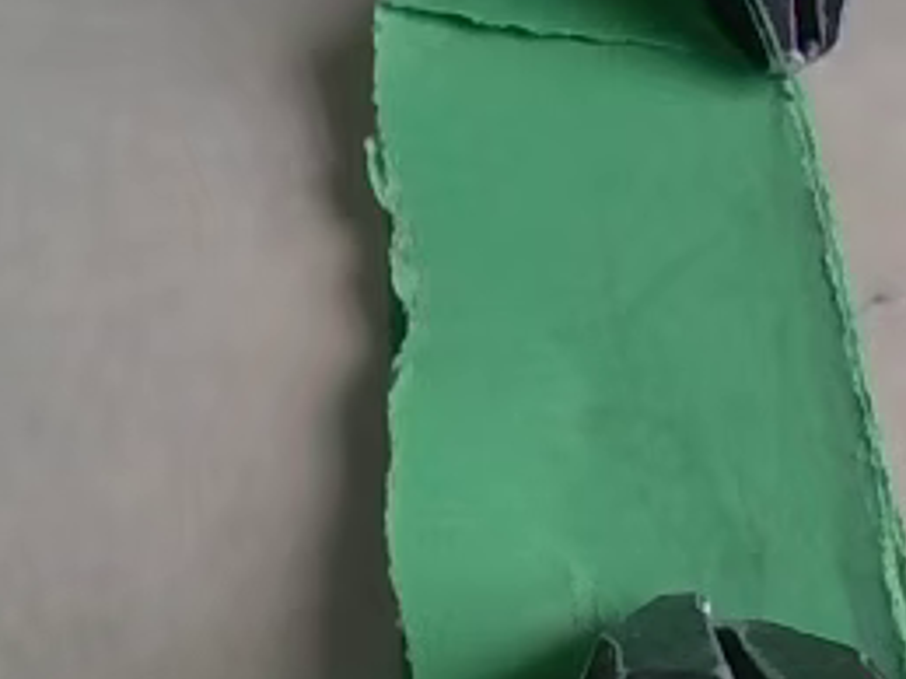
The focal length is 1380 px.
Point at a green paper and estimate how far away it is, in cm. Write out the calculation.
Pixel: (631, 390)
Edges: (393, 269), (833, 240)
Size in pixels = √((833 - 393)² + (269 - 240)²) = 441 px
Real size ≈ 3.9 cm
Depth = focal length · real size / size in pixels = 1380 · 3.9 / 441 = 12.2 cm
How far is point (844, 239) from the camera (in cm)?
12.5
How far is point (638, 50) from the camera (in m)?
0.130
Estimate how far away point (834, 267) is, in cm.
12.3
